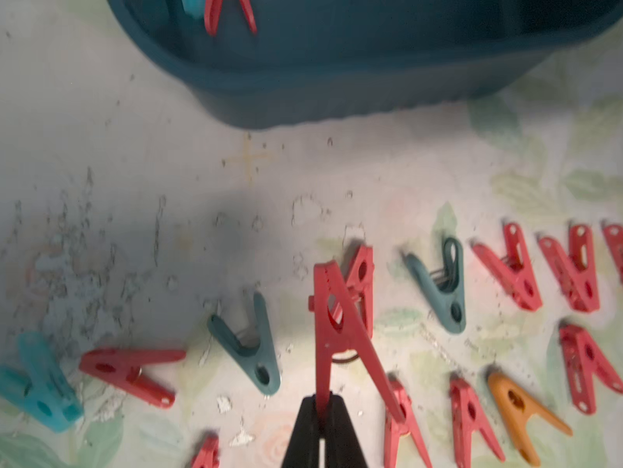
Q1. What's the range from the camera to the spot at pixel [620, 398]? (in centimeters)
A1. Around 17.5 centimeters.

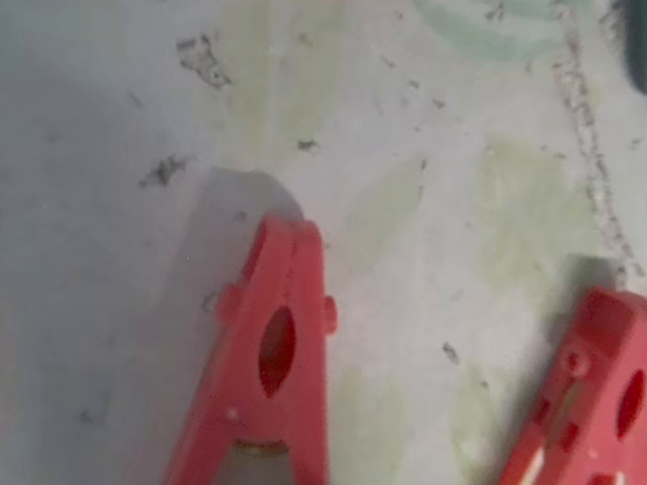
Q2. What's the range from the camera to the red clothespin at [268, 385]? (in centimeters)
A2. Around 8.6 centimeters.

